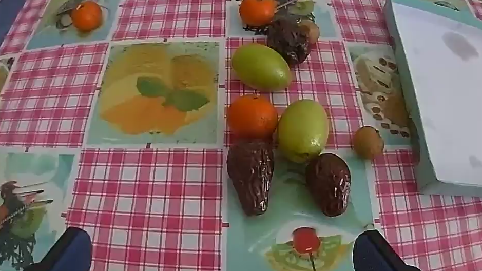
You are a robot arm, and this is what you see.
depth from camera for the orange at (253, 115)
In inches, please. 9.1
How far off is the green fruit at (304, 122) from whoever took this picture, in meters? 0.225
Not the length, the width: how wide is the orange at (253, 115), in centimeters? 3.9
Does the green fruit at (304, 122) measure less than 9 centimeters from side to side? Yes
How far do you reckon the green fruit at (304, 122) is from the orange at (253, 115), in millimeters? 38
